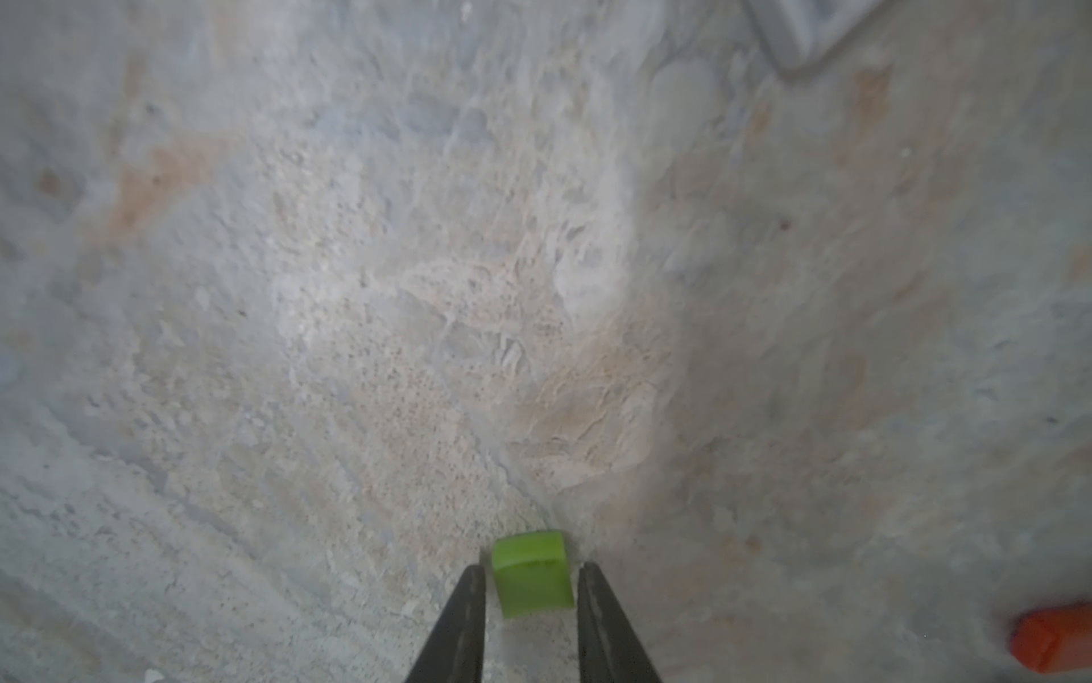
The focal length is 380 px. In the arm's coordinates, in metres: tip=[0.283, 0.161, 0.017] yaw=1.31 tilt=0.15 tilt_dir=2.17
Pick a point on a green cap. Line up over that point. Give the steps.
Green cap: pixel (533, 581)
Where the gripper would land: (532, 580)
Error right in the image: about 0.000 m
Error up in the image: about 0.002 m
Image right, in the arm's axes = (cos(yaw), sin(yaw)) = (cos(1.31), sin(1.31)) = (0.258, 0.966)
Image up, in the arm's axes = (-sin(yaw), cos(yaw)) = (-0.966, 0.258)
Move = error right * image right + error up * image up = 0.000 * (0.258, 0.966) + 0.002 * (-0.966, 0.258) = (-0.002, 0.001) m
New position = tip + move = (0.283, 0.161) + (-0.002, 0.001) = (0.281, 0.162) m
Distance to move = sqrt((-0.002)^2 + 0.001^2) = 0.002 m
Already lined up (within 0.02 m)? 0.002 < 0.02, so yes
